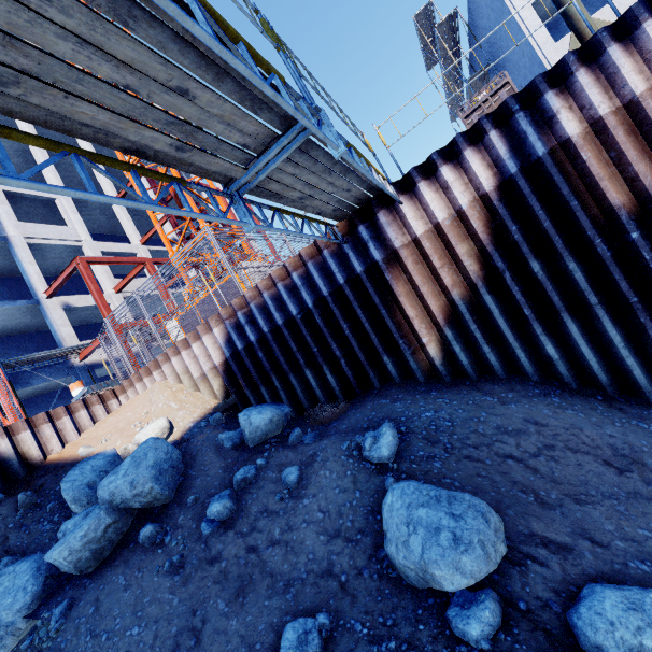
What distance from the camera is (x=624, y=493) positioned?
466 cm

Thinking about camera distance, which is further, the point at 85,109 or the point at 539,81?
the point at 539,81

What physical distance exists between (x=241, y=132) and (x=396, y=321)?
16.9 feet

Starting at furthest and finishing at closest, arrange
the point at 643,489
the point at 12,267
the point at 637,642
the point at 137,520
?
the point at 12,267
the point at 137,520
the point at 643,489
the point at 637,642

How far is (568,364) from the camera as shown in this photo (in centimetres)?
654

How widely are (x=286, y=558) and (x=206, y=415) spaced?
528cm

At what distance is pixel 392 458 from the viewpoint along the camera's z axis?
552 cm

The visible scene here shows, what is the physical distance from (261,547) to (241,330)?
5.54 m

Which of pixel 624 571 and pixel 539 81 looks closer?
pixel 624 571

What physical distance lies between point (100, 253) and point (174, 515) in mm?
23115

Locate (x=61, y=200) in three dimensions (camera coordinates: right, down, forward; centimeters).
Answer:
(-1763, -838, 2334)

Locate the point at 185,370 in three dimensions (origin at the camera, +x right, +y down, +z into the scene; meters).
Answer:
(-4.28, 1.37, 10.61)

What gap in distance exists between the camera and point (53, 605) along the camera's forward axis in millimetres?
5654

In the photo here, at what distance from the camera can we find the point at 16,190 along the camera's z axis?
2118cm

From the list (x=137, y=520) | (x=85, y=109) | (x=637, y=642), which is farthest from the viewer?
(x=137, y=520)

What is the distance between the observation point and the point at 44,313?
1933 centimetres

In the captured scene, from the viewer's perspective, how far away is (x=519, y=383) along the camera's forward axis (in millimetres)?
6729

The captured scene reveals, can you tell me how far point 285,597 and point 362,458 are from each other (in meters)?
2.15

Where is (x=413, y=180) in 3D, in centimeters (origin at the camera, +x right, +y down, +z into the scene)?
(182, -301, 707)

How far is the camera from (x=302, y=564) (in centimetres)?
475

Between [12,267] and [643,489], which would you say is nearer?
[643,489]

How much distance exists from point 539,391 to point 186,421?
27.5 feet

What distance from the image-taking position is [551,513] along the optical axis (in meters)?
4.43
